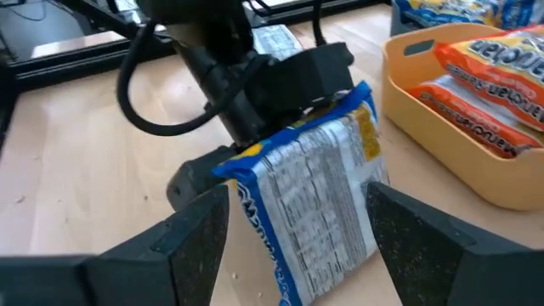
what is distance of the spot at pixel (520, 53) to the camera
It's roughly 20.5 centimetres from the lens.
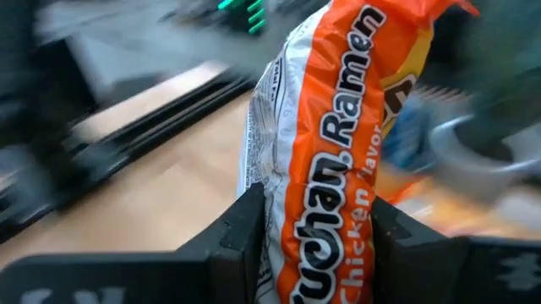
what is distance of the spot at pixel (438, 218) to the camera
It's roughly 19.9 centimetres from the lens.
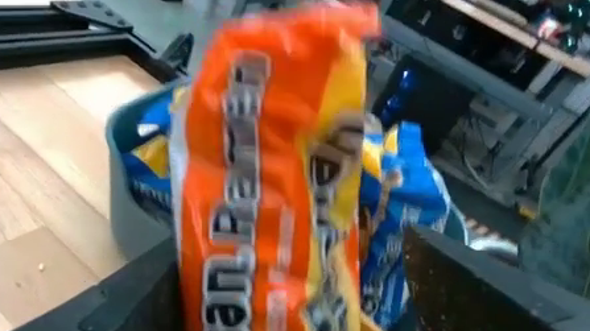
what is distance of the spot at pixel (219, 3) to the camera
It's roughly 339.7 centimetres from the lens.
